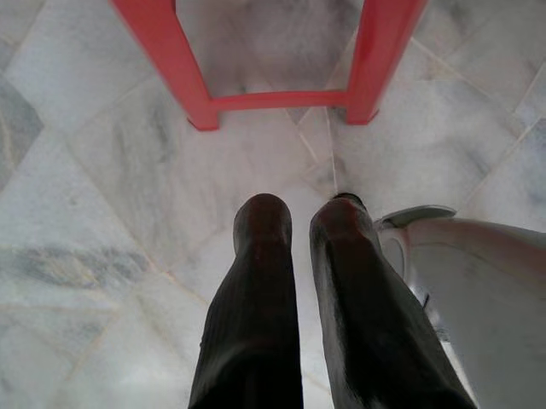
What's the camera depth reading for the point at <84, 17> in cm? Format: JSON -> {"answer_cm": 65.4}
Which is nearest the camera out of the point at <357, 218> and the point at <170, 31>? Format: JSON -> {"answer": "point at <357, 218>"}
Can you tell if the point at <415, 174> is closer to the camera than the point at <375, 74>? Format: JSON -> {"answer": false}
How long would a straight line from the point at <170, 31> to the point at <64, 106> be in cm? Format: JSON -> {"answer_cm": 46.1}
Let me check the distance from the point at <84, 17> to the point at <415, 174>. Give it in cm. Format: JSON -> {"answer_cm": 69.0}
